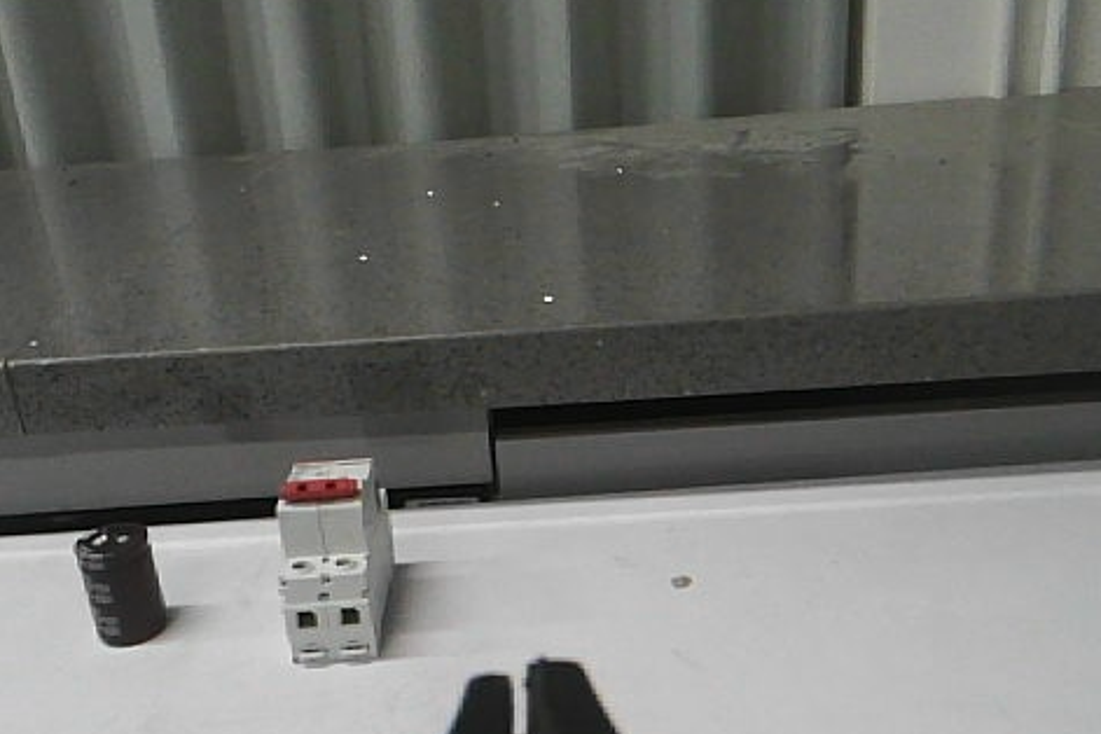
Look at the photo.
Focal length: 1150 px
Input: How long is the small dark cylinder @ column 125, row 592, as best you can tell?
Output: roughly 2.1 in
